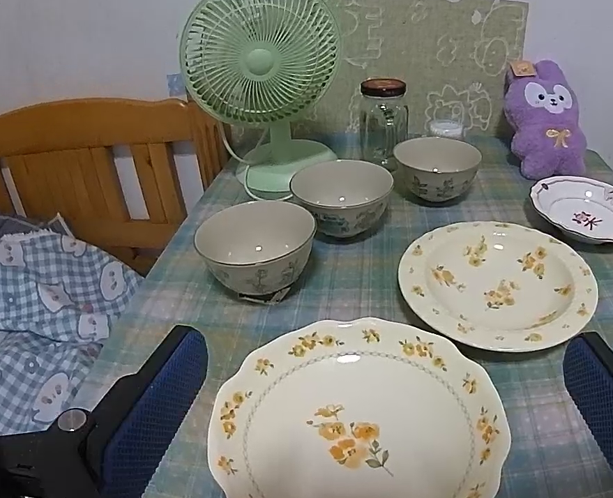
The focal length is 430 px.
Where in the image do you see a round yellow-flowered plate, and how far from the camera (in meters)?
[498,284], 0.424 meters

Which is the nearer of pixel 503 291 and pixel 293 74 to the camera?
pixel 503 291

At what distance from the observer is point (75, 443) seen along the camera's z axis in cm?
7.1

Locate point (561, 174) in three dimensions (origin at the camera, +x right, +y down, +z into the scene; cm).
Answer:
(41.2, -11.6, 60.3)

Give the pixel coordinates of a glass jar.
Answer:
(383, 121)

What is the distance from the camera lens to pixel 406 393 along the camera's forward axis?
0.326m

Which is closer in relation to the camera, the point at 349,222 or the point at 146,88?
the point at 349,222

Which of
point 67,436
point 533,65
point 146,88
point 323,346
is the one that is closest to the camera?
point 67,436

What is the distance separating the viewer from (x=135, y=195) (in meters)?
0.941

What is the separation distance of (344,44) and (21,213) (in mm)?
983

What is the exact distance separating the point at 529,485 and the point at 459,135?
0.525 metres

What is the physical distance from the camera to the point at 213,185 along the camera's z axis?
68.6 centimetres

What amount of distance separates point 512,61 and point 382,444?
676 mm

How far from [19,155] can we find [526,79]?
117.4cm

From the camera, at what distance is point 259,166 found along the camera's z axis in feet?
2.252

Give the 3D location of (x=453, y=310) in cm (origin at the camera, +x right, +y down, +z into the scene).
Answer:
(14.0, 6.1, 39.5)

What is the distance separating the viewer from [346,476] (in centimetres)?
27.7

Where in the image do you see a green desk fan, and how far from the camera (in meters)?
(261, 68), 0.500 meters

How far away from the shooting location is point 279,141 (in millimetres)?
673

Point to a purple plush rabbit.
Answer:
[548,118]

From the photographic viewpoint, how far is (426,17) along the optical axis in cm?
63.8
